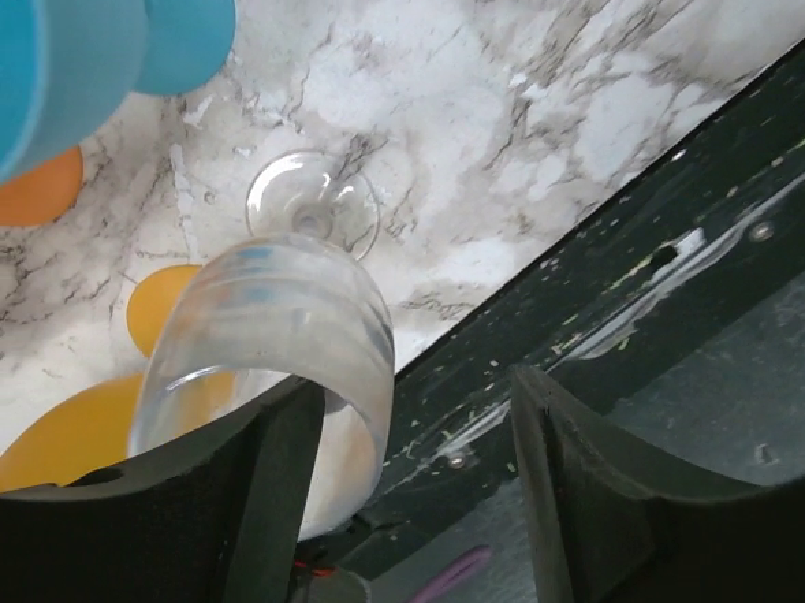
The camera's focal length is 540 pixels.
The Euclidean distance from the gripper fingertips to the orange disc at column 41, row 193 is 23 cm.
